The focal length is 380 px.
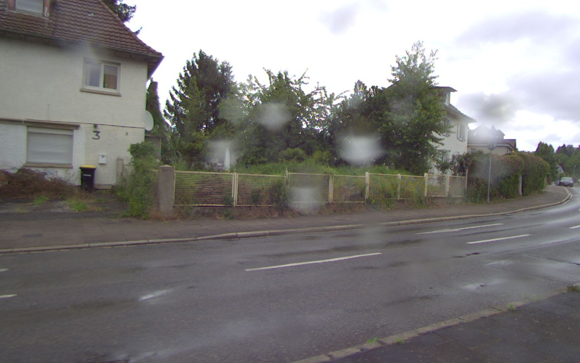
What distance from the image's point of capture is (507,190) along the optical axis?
77.8 feet

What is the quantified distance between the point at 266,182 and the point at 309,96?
2100 centimetres

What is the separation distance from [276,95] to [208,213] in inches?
807

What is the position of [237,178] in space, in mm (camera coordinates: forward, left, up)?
(13002, 1795, 99)

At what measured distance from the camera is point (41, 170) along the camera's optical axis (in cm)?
1478

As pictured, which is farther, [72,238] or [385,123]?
[385,123]

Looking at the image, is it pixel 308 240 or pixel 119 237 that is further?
pixel 308 240

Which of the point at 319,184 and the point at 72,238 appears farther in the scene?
the point at 319,184

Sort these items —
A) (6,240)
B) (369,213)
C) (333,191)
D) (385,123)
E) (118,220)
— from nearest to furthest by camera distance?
(6,240), (118,220), (369,213), (333,191), (385,123)

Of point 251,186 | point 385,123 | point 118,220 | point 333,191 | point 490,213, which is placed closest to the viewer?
point 118,220

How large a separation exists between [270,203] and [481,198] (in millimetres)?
13439

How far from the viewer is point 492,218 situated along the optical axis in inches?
546

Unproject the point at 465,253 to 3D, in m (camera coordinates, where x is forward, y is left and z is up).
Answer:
(7.69, -3.61, -1.41)

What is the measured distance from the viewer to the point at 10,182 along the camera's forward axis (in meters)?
13.7

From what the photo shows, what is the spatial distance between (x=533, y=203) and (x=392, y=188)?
30.5 ft

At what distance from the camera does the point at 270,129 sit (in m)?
29.4

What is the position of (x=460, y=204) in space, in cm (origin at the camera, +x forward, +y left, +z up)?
(1793, -819, -105)

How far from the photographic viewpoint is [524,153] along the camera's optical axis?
83.7ft

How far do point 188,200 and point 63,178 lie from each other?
6803mm

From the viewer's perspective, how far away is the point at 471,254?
765 cm

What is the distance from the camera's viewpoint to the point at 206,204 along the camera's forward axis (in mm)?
11945

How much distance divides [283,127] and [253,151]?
624cm

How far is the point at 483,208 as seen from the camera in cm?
1692
